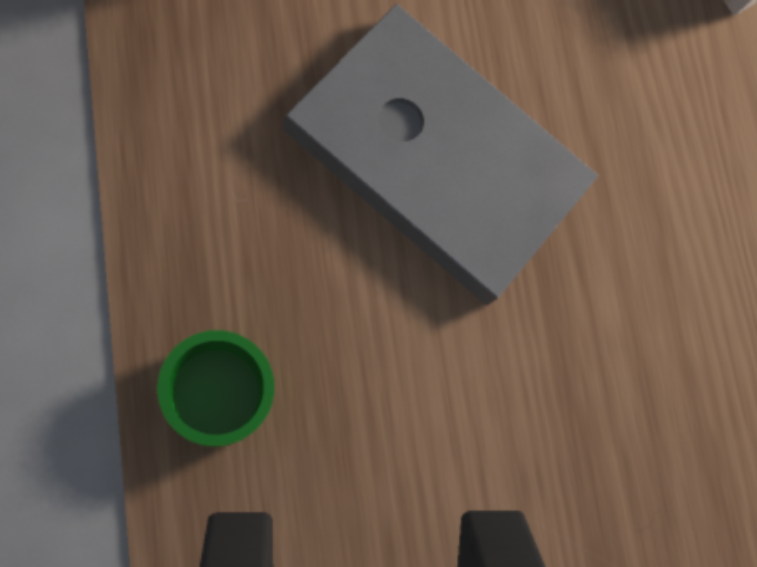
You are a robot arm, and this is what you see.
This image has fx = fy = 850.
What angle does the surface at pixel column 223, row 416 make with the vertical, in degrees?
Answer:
90
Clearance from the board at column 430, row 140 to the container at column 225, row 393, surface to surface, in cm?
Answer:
6.8
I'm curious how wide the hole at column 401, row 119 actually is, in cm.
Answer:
1.6
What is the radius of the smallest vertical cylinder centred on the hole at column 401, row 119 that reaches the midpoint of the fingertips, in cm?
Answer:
14.2
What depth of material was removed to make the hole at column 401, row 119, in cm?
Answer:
0.3
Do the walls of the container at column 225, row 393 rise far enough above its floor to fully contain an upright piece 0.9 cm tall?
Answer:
yes
